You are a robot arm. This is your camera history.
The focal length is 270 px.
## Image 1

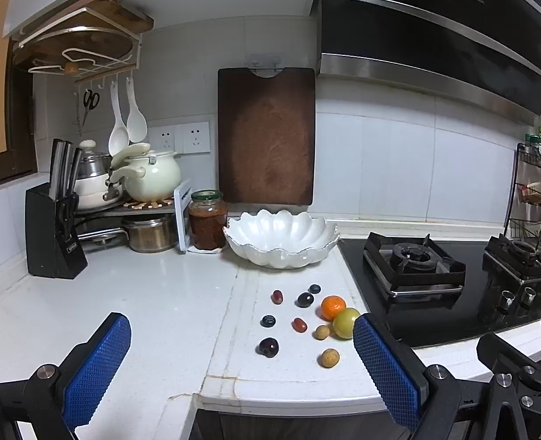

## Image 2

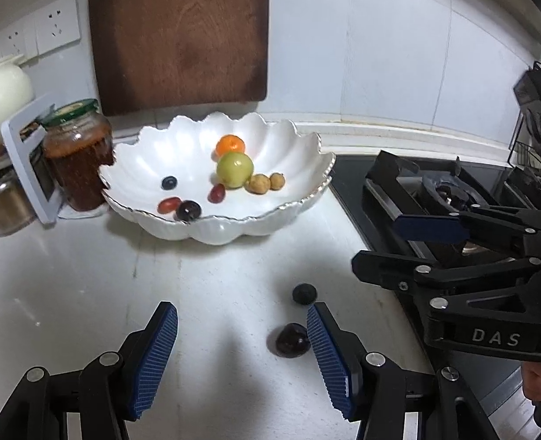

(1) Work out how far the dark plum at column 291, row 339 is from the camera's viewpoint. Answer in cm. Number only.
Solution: 18.8
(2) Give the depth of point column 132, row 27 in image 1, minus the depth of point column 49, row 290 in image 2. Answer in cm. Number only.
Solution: 27.3
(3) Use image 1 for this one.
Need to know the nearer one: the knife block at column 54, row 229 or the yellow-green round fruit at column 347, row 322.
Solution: yellow-green round fruit
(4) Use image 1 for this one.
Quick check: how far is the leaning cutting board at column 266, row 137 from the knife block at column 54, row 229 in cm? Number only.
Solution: 58.4
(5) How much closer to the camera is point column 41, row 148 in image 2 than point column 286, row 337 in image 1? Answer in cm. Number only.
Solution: 12.8
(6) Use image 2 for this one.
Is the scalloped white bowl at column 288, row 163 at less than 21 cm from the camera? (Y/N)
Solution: N.
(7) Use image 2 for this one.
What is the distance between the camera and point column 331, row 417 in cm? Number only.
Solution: 15.7
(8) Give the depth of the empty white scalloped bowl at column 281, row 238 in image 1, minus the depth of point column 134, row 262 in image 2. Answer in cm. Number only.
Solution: 49.6
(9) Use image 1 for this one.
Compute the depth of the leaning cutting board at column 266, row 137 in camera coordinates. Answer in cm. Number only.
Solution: 71.7
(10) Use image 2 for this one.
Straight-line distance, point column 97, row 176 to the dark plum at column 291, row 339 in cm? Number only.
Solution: 30.4
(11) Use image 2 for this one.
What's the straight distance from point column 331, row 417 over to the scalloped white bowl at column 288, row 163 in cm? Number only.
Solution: 32.3
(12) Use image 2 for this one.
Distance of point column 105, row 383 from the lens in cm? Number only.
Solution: 5.6
